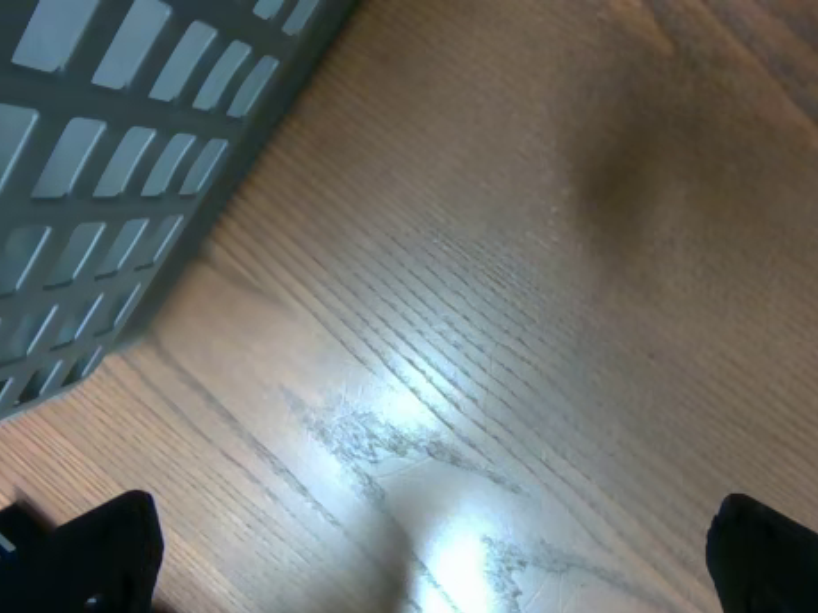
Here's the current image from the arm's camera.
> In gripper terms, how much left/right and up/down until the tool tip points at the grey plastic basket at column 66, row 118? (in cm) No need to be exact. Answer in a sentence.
To point right at the grey plastic basket at column 66, row 118, I need to shift 9 cm left and 5 cm up.
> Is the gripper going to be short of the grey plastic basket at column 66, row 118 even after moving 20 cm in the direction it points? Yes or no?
no
